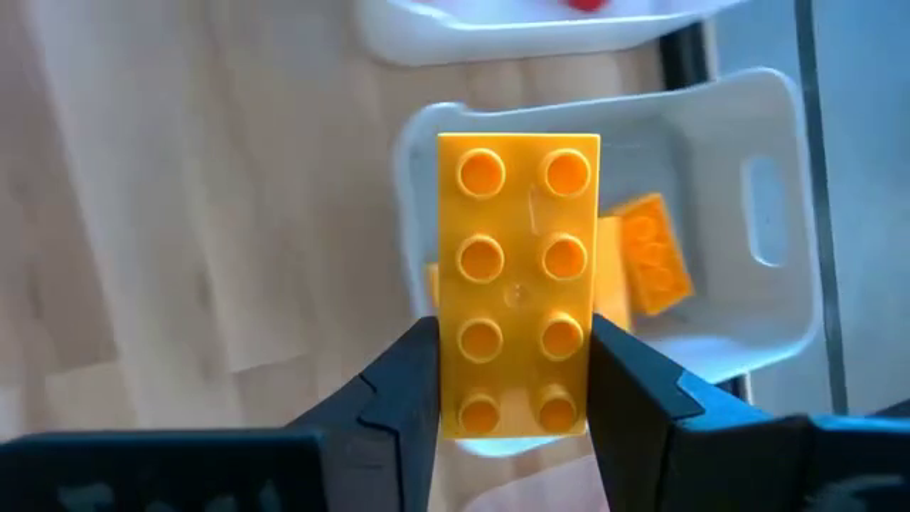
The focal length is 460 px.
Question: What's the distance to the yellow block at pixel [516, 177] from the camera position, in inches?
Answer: 3.5 inches, roughly.

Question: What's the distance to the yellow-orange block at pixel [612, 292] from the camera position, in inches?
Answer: 9.5 inches, roughly.

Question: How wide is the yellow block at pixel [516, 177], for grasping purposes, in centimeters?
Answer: My estimate is 3.0 centimeters.

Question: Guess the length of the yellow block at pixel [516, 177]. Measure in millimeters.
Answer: About 60 millimeters.

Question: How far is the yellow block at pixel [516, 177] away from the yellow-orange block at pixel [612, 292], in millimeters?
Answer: ~172 millimeters

